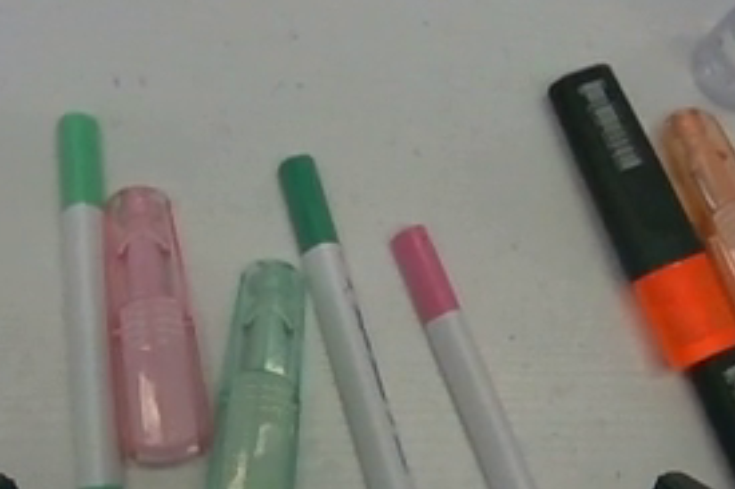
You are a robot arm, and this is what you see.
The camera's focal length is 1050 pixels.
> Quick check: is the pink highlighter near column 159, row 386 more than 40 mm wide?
No.
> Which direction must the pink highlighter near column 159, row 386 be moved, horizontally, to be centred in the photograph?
Right.
